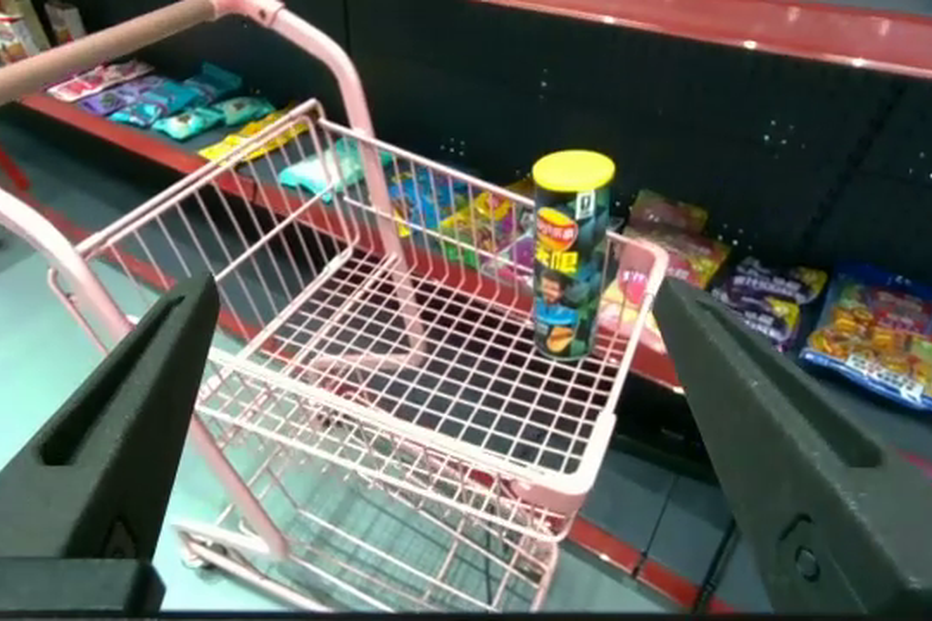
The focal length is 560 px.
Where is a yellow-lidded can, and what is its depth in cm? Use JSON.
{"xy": [572, 256], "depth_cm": 52.2}
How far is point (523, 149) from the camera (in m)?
1.004
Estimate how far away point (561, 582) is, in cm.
101.9
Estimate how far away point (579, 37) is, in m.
0.833
